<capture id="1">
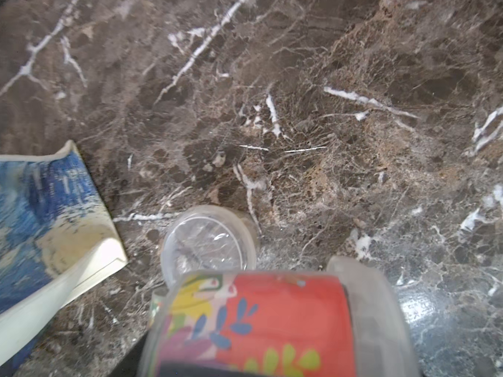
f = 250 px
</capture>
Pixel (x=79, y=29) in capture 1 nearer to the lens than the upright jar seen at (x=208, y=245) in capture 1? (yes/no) no
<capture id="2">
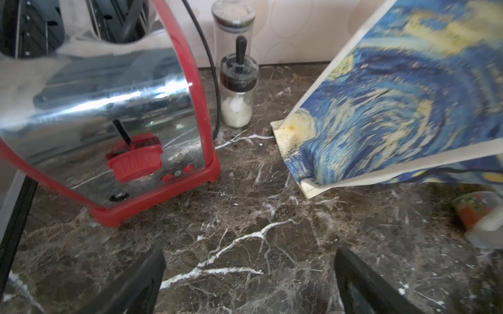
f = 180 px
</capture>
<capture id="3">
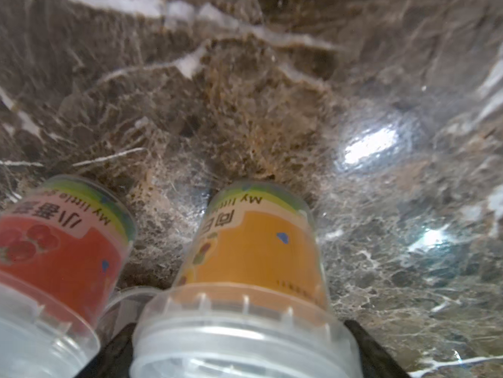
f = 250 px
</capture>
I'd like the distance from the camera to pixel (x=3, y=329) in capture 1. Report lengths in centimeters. 20.8 cm
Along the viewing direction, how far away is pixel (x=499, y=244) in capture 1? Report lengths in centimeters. 19.4 cm
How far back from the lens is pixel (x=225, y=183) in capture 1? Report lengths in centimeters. 26.1 cm
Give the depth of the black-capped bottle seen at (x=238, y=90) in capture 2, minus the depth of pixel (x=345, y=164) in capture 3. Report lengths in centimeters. 18.0 cm
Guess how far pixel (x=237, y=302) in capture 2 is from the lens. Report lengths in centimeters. 22.5 cm
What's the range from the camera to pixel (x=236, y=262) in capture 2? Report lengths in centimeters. 24.6 cm
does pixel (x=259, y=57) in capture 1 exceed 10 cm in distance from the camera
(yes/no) yes
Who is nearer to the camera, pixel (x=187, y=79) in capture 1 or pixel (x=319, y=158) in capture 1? pixel (x=319, y=158) in capture 1
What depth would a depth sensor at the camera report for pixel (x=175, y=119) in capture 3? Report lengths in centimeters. 9.8 cm
